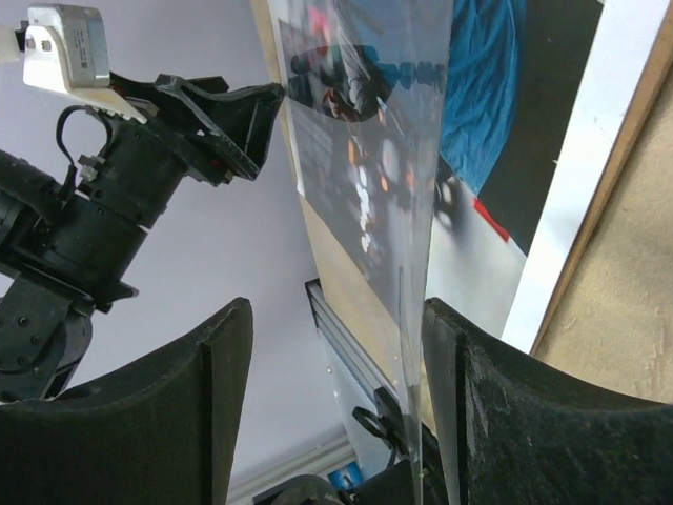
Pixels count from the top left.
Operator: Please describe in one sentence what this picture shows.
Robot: The picture shows a close view from a robot's gripper over a tan work surface, with clear plastic between its black fingers, a second black robotic arm at the left, and blue strands against a dark area.
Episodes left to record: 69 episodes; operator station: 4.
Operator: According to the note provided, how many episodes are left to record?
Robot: 69 episodes
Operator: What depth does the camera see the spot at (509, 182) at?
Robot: Around 16.5 centimeters.
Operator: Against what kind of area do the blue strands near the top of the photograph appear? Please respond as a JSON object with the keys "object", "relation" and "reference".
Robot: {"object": "blue strands", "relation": "on", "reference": "dark area"}
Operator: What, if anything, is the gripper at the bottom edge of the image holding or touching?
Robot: The gripper is holding a piece of clear, flexible plastic.
